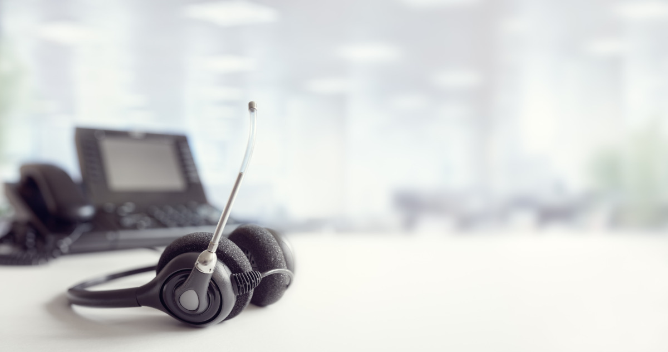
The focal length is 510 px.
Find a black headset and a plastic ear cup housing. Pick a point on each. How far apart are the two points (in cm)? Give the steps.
Black headset: pixel (207, 270), depth ≈ 28.0 cm
Plastic ear cup housing: pixel (176, 278), depth ≈ 29.5 cm
Difference in the image plane ≈ 2.3 cm
Depth difference = 29.5 - 28.0 = 1.5 cm
Straight-line distance = √(difference in the image plane² + depth difference²) = √(2.3² + 1.5²) = 2.7 cm
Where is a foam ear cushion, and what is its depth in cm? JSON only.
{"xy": [221, 254], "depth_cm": 30.1}
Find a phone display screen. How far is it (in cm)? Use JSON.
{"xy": [141, 165], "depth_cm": 69.4}
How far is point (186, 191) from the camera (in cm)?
71.3
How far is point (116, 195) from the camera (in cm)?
64.1
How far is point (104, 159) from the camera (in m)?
0.660
